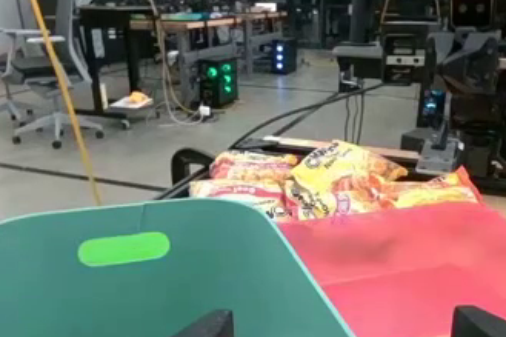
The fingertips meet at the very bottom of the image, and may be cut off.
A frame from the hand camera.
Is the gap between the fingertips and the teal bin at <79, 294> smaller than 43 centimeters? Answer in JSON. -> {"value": true}
